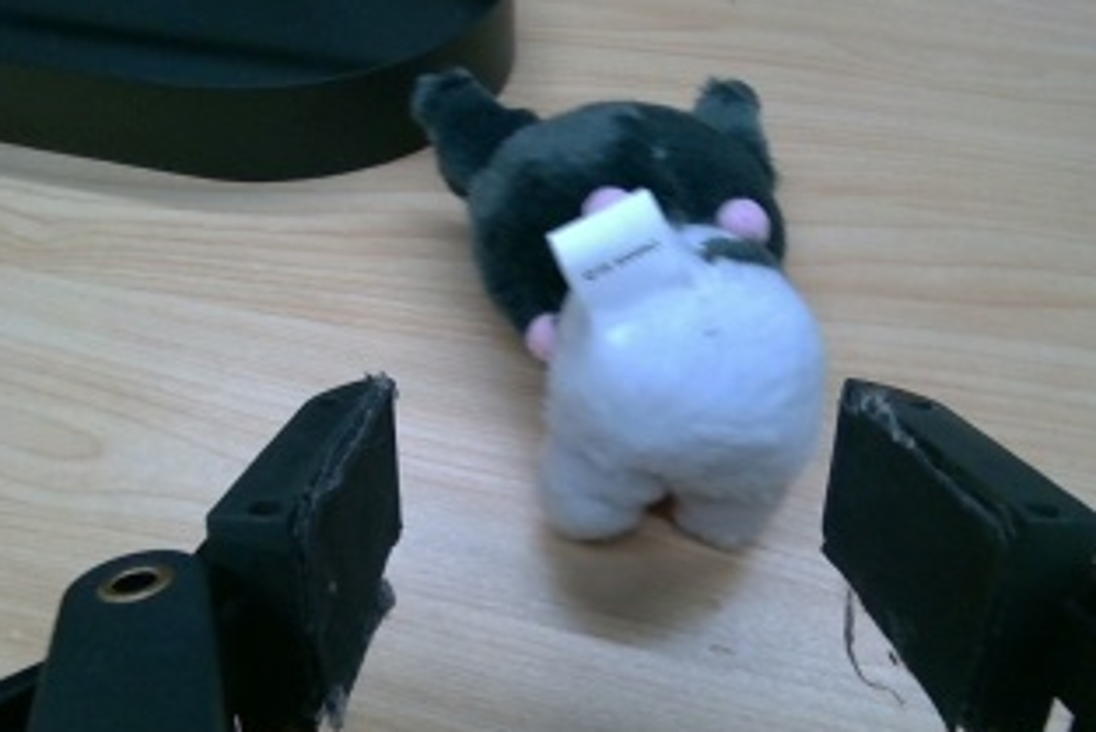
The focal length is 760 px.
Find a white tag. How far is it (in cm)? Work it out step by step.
Pixel: (621, 257)
Opposite edges: (570, 281), (674, 232)
Size in pixels = sqrt((674 - 570)^2 + (281 - 232)^2) = 115 px
Actual size ≈ 1.8 cm
Depth = focal length * actual size / size in pixels = 760 * 1.8 / 115 = 11.9 cm
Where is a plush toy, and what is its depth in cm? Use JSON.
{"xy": [681, 341], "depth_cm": 11.9}
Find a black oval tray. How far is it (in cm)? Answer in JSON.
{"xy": [138, 54], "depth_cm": 26.2}
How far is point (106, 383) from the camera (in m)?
0.178
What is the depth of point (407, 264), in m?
0.204
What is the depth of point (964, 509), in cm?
7.3
